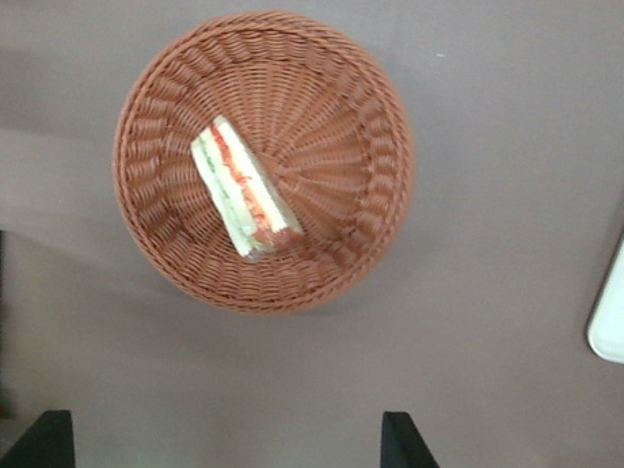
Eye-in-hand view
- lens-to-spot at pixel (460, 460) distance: 65.6 cm
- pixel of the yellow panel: not in the image
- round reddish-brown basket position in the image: (343, 143)
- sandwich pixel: (239, 189)
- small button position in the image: not visible
